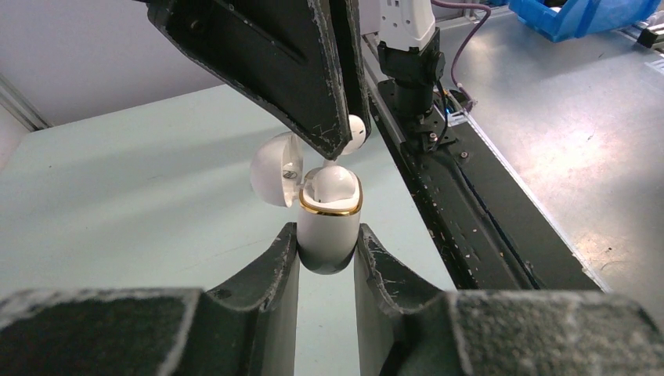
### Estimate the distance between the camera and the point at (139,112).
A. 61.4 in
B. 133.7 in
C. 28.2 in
C

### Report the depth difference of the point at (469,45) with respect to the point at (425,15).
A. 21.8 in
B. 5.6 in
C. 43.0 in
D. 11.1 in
D

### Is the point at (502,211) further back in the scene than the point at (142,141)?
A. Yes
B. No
B

